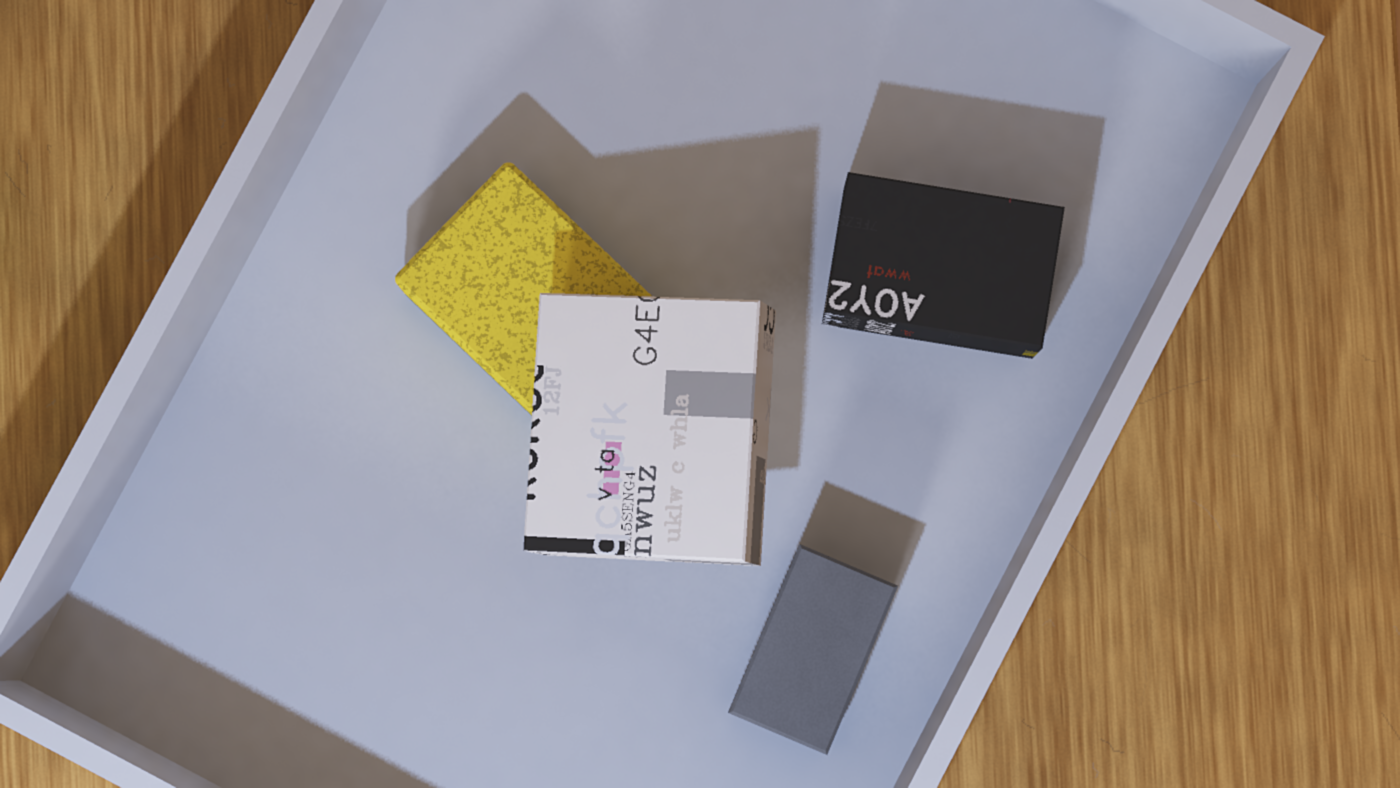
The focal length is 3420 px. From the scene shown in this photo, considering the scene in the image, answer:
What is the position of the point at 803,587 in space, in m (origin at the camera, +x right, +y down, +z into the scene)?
(0.035, 0.065, 1.149)

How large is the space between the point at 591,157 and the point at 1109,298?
187 millimetres

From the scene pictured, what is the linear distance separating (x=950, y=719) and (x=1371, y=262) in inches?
9.15

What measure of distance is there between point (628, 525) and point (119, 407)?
6.72 inches

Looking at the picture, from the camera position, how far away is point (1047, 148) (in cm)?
119.5

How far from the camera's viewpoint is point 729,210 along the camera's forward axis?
3.917 feet

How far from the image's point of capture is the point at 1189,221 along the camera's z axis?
1.175 meters

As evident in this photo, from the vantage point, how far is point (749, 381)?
1112 mm

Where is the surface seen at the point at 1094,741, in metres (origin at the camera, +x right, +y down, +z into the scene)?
(0.136, 0.120, 1.181)

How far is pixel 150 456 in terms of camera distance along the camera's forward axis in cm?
118.8

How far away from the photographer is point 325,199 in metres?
1.195

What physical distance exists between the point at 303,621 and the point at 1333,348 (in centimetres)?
37.0

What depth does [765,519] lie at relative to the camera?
118.5 cm

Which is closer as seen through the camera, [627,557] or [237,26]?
[627,557]

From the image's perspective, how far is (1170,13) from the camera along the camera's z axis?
1.163 meters
